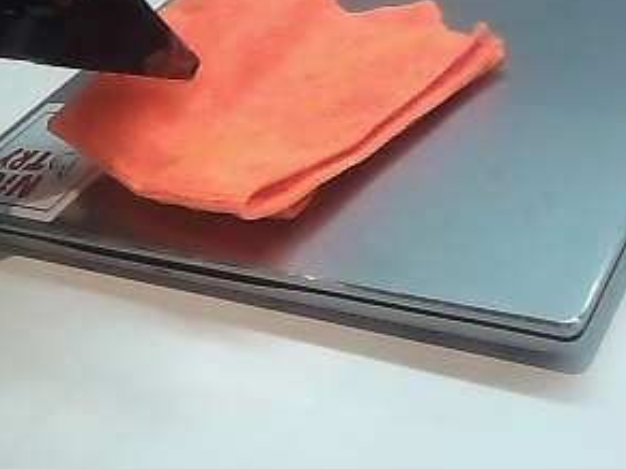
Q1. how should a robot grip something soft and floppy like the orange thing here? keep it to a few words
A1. pinch a fold and lift gently

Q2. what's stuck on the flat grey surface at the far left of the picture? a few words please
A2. a white sticker with red letters

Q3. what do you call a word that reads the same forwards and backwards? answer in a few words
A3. it's called a palindrome

Q4. How far into the scene is pixel <375, 63>, counting from the camera? Round it.
A4. 17in.

Q5. Tell me: pixel <435, 457> or pixel <192, 112>, which is nearer the camera?
A5. Pixel <435, 457>.

Q6. Compare the depth of pixel <386, 166> and the white-and-red sticker seen at <29, 168>. Which is farther?
A6. The white-and-red sticker seen at <29, 168>.

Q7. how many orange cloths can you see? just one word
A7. one

Q8. what depth is pixel <368, 48> at
Round it.
A8. 17in.

